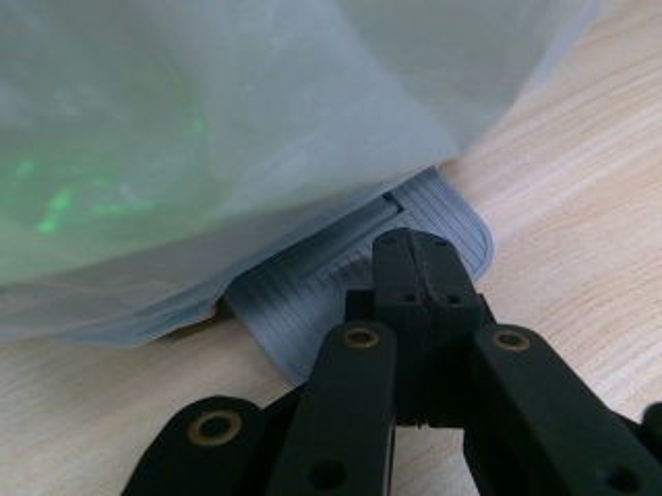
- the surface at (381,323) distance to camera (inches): 3.0
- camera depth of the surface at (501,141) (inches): 6.0
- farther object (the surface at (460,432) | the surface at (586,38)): surface at (586,38)
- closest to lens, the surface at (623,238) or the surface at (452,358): surface at (452,358)
